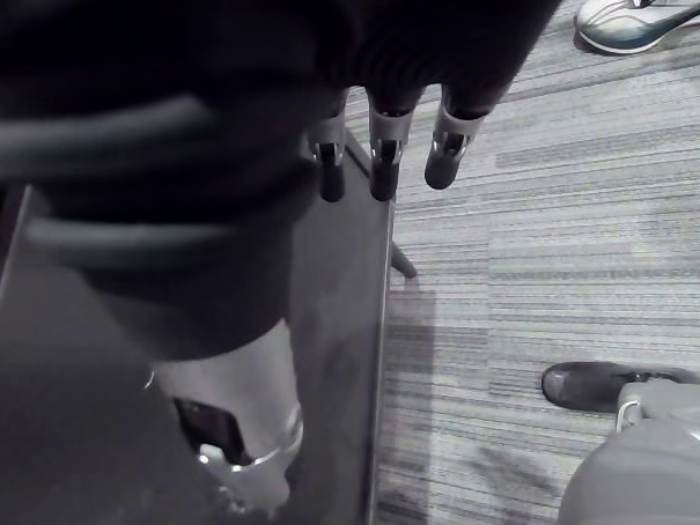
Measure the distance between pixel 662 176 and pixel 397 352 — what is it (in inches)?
20.70

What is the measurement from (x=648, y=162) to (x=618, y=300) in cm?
24.2

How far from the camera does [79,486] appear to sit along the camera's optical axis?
5.08 inches

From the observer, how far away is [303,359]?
0.271 m

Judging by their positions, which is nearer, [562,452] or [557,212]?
[562,452]

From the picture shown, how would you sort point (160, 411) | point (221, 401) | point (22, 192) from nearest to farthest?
point (221, 401)
point (22, 192)
point (160, 411)

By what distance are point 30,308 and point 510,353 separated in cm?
60.7

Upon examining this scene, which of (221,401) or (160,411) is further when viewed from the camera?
(160,411)

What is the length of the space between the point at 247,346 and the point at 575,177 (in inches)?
27.83

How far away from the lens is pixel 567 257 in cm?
58.4

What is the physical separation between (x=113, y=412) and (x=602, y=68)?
88.1cm

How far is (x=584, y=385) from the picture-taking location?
49.6cm

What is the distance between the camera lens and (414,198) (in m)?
0.739

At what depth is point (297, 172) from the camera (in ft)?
0.209

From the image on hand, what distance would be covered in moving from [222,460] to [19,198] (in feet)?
0.390

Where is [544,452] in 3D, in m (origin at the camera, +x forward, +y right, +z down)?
(0.516, 0.294, 0.288)

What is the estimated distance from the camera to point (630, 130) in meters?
0.609

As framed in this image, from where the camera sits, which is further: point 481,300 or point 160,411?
point 481,300

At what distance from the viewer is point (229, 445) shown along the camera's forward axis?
10.9cm

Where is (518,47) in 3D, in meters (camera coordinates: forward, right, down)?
(0.064, 0.030, -0.038)

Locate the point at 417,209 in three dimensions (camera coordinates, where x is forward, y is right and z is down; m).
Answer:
(0.727, 0.139, -0.109)

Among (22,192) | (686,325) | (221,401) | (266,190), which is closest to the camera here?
(266,190)

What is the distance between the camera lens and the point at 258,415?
3.90 inches
